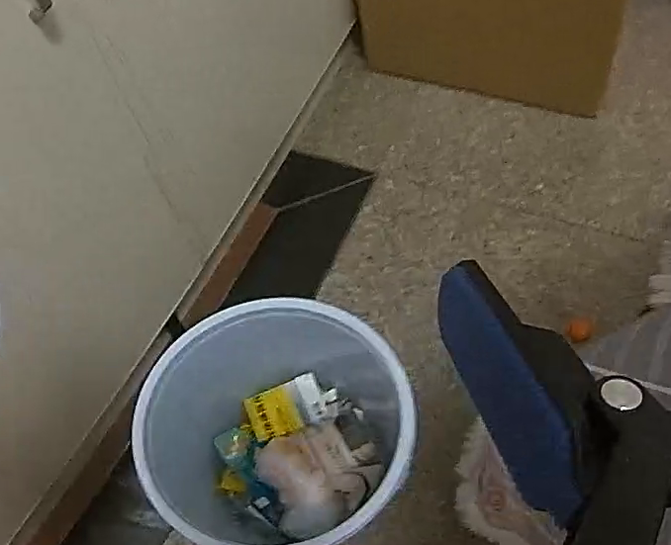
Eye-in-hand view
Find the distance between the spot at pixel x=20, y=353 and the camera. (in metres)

0.547

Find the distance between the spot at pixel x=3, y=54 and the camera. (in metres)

0.399

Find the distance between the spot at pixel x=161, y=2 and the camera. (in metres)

0.546

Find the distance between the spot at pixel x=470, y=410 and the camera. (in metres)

0.764

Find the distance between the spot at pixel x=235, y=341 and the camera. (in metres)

0.604

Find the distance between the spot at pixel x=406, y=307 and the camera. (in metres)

0.846

